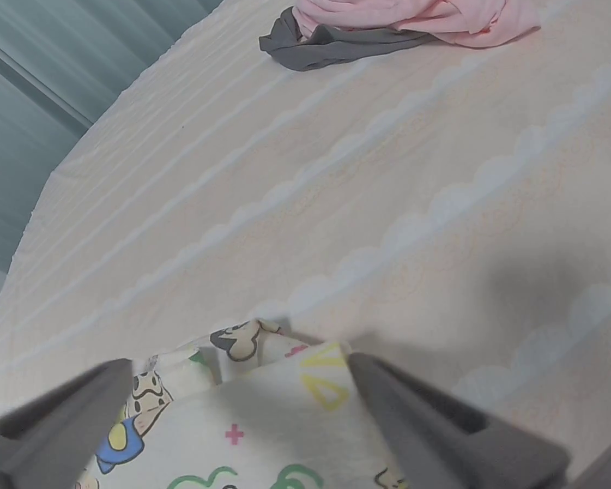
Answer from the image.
the point at [436, 239] camera range: 13.6 cm.
the point at [394, 325] distance to camera: 12.8 cm.
Distance (the point at [22, 249], the point at [394, 325]): 103.6 cm.
